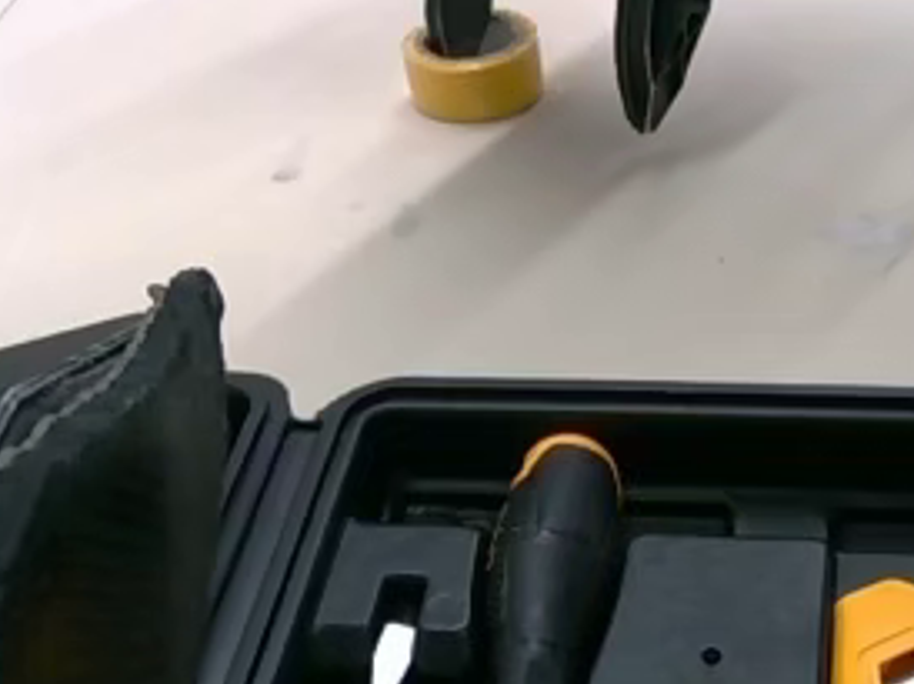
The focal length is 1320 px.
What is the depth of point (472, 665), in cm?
23.9
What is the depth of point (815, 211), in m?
0.375
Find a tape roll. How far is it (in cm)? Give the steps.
Position in the image: (482, 88)
Edges: (412, 86), (538, 56)
Apparent size = sqrt((538 - 412)**2 + (86 - 56)**2) = 130 px
Real size ~ 4.2 cm
Distance from the camera = focal length * real size / apparent size = 1320 * 4.2 / 130 = 42.6 cm
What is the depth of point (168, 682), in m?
0.080
